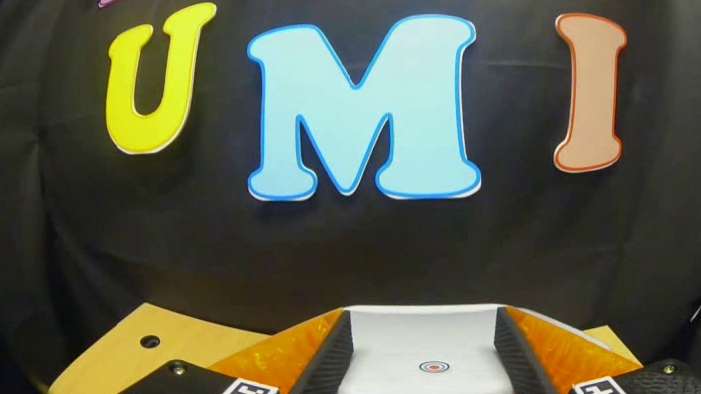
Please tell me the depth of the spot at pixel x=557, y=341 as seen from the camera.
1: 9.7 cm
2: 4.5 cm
1

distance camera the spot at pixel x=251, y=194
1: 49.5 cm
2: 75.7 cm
1

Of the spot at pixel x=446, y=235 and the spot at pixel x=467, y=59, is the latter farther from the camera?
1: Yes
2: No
2

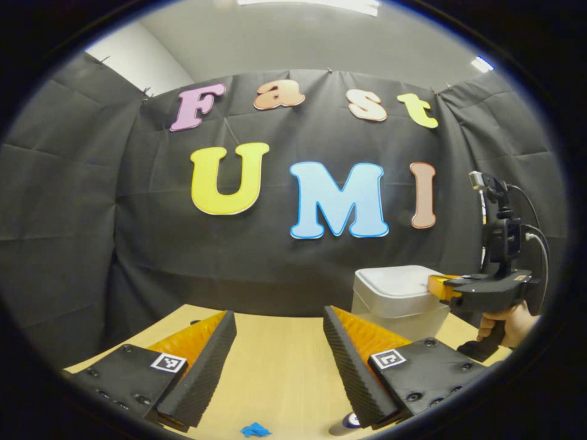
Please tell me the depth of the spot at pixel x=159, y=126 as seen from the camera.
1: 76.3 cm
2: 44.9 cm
1

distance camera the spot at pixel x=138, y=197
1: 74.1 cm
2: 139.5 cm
1

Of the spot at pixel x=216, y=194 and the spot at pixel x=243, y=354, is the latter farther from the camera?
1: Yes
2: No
2

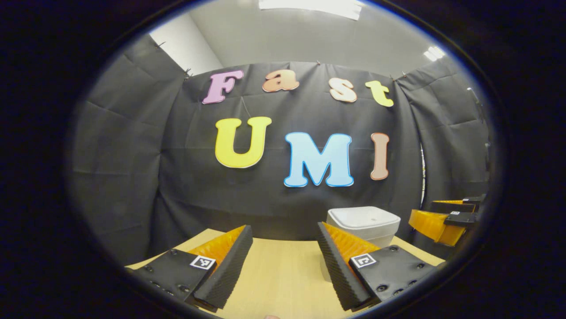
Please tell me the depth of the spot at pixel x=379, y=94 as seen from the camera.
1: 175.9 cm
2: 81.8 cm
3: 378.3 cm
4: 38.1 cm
2

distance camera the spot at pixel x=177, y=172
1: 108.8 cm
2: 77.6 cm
2

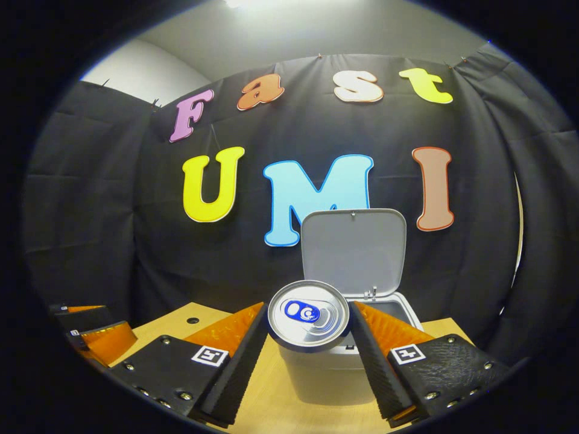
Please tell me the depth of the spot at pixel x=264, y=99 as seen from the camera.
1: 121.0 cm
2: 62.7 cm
2

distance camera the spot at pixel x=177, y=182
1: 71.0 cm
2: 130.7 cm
1

